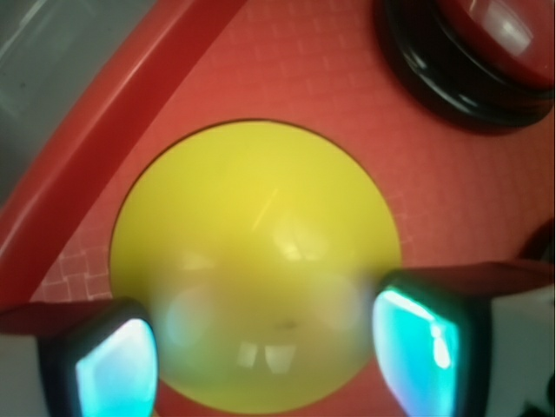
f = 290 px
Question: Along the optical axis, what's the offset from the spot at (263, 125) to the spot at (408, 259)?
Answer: 3.1 centimeters

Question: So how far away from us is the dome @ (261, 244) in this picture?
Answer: 6.3 centimeters

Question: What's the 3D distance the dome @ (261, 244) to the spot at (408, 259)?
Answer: 6.6 centimeters

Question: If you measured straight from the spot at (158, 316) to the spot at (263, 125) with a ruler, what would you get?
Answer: 5.1 centimeters

